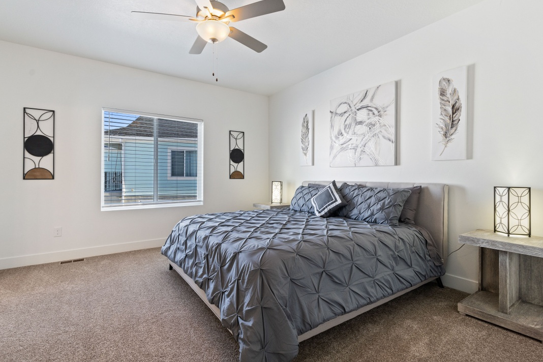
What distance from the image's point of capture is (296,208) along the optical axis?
3.55m

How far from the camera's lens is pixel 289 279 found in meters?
1.58

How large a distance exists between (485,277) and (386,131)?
1698 mm

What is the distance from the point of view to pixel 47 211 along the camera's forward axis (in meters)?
3.42

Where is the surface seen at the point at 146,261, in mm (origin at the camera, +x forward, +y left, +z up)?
(3500, 1595, -1021)

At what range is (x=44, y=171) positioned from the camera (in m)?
3.38

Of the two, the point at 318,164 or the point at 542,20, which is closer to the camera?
the point at 542,20

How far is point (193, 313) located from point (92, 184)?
257 centimetres

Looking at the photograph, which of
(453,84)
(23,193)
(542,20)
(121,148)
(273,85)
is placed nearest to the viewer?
(542,20)

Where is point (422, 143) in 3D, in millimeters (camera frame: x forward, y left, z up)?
(2923, -1610, 407)

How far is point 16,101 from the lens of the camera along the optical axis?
10.6 feet

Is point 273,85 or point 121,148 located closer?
point 121,148

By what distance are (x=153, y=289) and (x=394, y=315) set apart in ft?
7.09

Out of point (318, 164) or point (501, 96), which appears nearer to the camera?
point (501, 96)

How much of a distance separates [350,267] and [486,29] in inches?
96.4

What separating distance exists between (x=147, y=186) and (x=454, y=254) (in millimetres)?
4043

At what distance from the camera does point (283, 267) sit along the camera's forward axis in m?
1.60

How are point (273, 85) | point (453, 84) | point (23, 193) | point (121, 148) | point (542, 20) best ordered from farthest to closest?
point (273, 85)
point (121, 148)
point (23, 193)
point (453, 84)
point (542, 20)

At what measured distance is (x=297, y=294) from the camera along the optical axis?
159cm

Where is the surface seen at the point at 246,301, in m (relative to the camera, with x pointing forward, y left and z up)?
(1.53, 0.14, -0.66)

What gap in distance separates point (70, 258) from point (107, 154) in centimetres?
143

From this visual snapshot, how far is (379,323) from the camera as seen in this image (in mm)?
2066

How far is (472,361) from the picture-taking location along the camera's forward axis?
1652 millimetres
